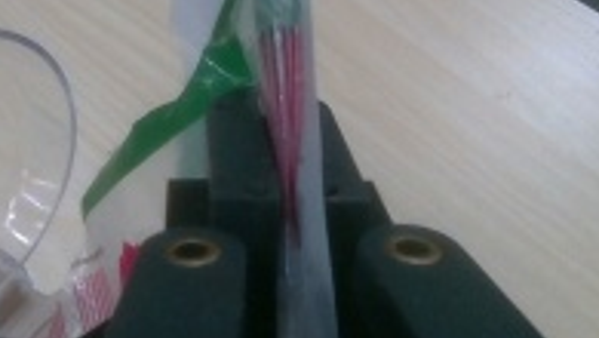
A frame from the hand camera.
Between the surface at (422, 305) and the surface at (342, 102), the one that lies farther from the camera is the surface at (342, 102).
The surface at (505, 127) has a depth from the camera of 37.8 cm.
Judging by eye, the surface at (241, 158) is 8.8 cm from the camera.
